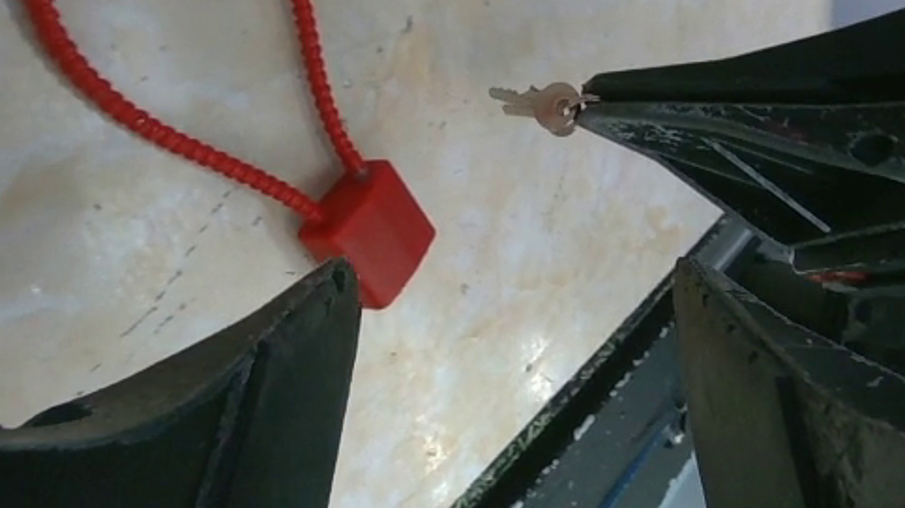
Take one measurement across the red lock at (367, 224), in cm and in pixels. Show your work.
Physical size ≈ 3.4 cm
Edges: (331, 190), (415, 270)
Size in the image = √((415 - 331)² + (270 - 190)²) = 116 px
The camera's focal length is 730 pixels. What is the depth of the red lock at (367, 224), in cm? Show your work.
Depth = focal length · physical size / size in the image = 730 · 3.4 / 116 = 21.4 cm
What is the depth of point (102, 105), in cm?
15.8
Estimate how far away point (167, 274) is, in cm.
17.9
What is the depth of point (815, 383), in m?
0.084
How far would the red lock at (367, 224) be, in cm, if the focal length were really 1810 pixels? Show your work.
Depth = focal length · physical size / size in the image = 1810 · 3.4 / 116 = 53.1 cm
